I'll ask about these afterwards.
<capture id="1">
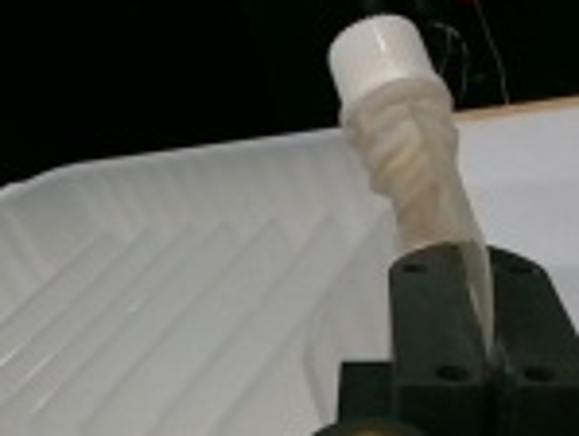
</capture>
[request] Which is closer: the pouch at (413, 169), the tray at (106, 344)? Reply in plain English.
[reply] It looks like the pouch is nearer.
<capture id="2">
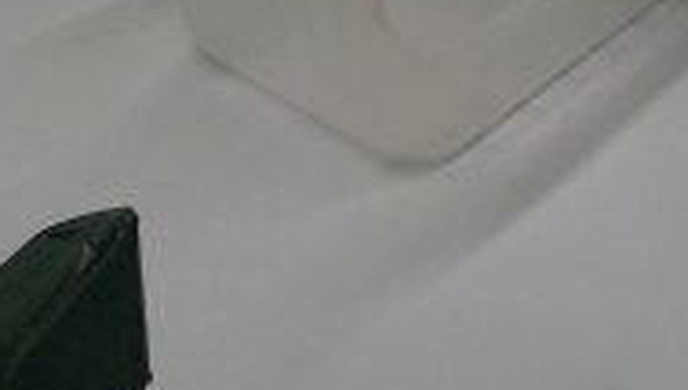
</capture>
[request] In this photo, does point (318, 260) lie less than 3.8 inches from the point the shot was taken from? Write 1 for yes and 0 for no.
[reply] 0
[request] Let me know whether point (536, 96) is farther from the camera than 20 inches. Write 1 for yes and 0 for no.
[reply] 0
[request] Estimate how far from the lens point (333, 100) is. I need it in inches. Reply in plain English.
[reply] 10.0 inches, roughly.
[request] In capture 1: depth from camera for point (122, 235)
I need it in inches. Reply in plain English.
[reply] Looks like 15.8 inches.
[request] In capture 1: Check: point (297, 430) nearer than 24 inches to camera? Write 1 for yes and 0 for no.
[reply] 1
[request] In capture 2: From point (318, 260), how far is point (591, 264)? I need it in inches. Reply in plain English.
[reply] The distance is about 3.0 inches.
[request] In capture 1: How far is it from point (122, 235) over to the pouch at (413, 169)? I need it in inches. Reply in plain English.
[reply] Approximately 11.6 inches.
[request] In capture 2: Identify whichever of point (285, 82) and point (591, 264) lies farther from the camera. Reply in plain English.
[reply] It would be point (285, 82).
